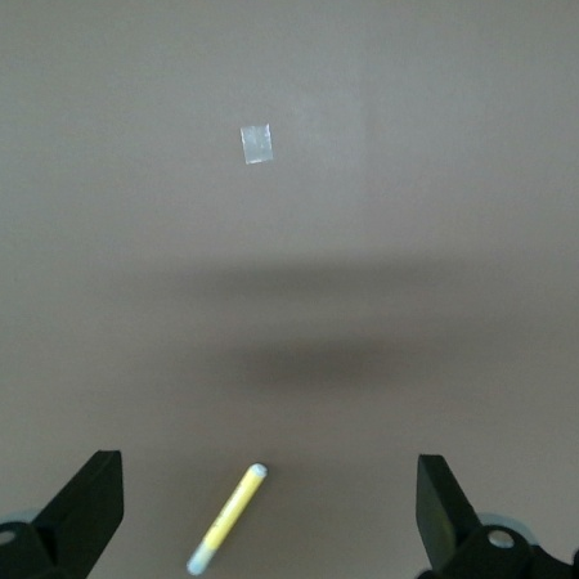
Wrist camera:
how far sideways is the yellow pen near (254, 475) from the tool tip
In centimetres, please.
left by 3.6 cm

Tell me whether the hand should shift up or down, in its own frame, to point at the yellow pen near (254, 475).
down

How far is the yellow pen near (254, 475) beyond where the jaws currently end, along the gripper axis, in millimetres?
about 296 mm

